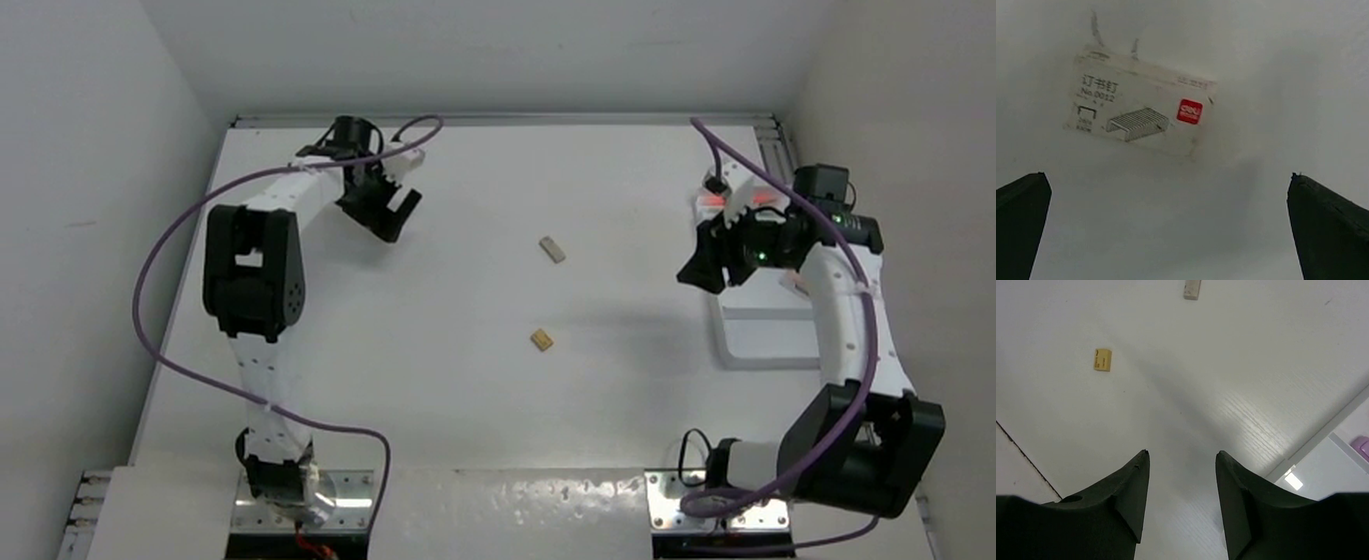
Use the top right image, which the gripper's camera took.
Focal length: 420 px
> Distance the end effector must still advance to come level with the small white box @ (1142, 103)? Measure in cm. Roughly is fine.
3 cm.
